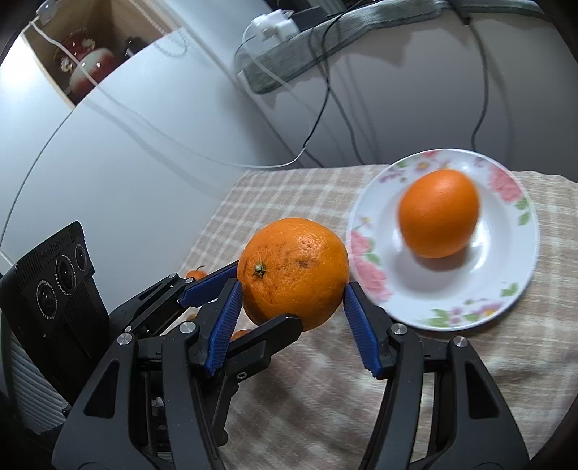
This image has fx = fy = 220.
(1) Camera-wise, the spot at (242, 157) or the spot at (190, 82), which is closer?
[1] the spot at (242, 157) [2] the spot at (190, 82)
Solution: 2
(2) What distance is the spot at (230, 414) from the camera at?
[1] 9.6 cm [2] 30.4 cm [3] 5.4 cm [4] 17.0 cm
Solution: 4
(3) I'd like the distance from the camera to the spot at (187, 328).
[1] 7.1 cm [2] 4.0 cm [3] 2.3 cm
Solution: 1
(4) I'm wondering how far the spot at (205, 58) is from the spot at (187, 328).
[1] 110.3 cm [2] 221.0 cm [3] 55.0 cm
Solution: 3
